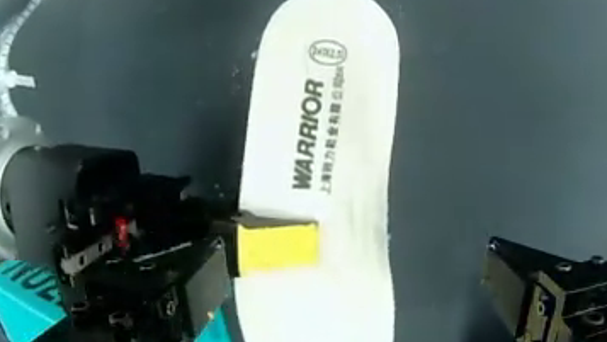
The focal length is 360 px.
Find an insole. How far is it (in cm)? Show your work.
Pixel: (322, 106)
Edges: (240, 199), (386, 201)
Span in the image = √((386 - 240)² + (201 - 199)²) = 146 px
Real span ≈ 6.9 cm
Distance from the camera = focal length · real span / span in the image = 360 · 6.9 / 146 = 17.0 cm
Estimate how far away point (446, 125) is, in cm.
33.0
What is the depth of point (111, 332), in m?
0.051
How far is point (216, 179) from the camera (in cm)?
36.5
